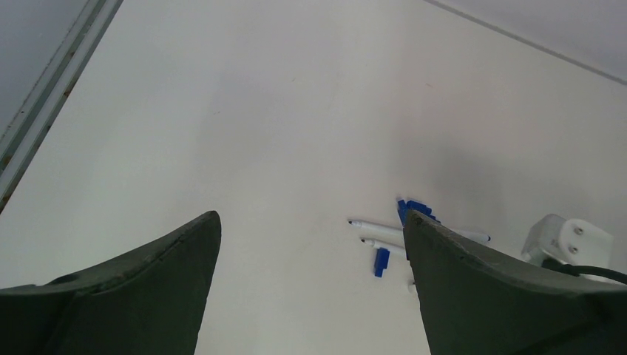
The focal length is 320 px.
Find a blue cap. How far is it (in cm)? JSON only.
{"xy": [381, 259], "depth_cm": 38.7}
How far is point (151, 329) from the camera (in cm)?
8.5
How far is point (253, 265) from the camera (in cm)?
35.5
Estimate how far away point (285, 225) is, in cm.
37.7
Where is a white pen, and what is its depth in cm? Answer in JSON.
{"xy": [377, 227], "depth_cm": 40.3}
